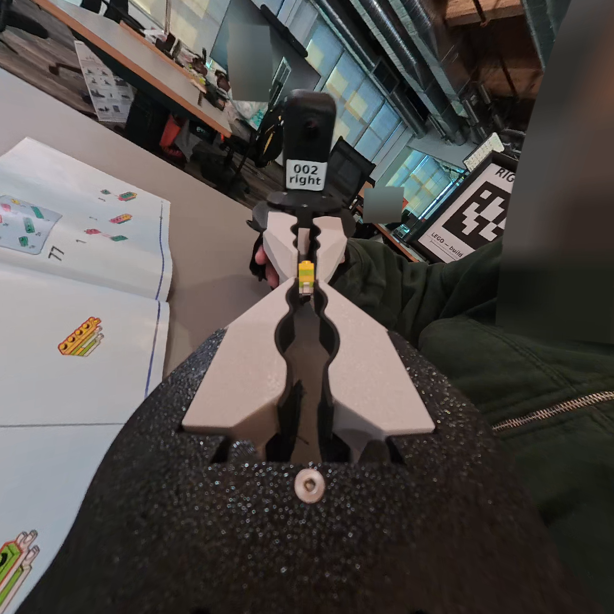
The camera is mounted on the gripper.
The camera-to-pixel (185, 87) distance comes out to 1509 mm.
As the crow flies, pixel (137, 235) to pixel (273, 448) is 219 mm.
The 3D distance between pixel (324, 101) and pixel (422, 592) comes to 271 mm.
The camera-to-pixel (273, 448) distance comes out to 170 mm.
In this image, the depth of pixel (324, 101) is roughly 210 mm.
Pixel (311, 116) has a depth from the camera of 216 mm.
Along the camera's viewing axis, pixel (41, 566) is 86 mm out.
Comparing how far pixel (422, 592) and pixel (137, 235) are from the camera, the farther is pixel (137, 235).
